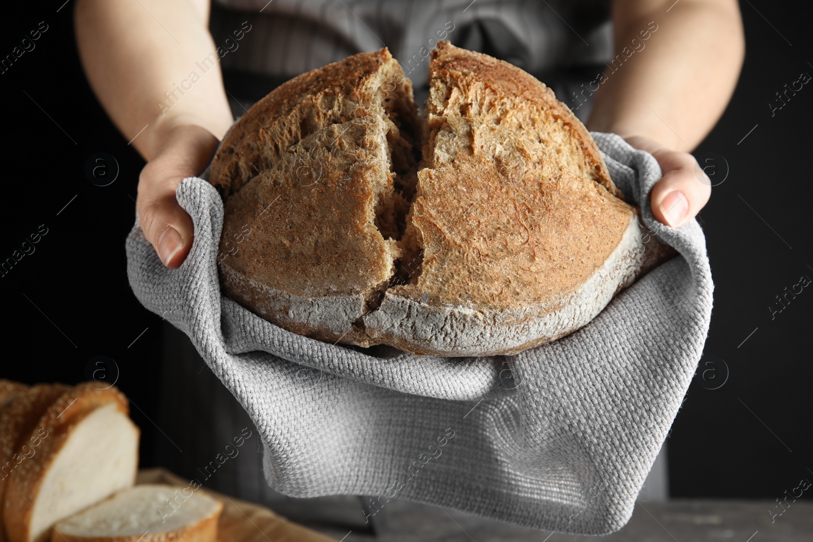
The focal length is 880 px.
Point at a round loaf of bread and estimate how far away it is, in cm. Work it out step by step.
Position in the image: (425, 208)
Opposite edges: (210, 179), (671, 250)
Apparent size = sqrt((671 - 210)**2 + (250 - 179)**2) = 466 px
True size ~ 24.0 cm
Distance from the camera = focal length * true size / apparent size = 880 * 24.0 / 466 = 45.3 cm
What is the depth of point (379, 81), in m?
0.485
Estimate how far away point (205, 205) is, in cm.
47.0
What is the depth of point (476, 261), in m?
0.433
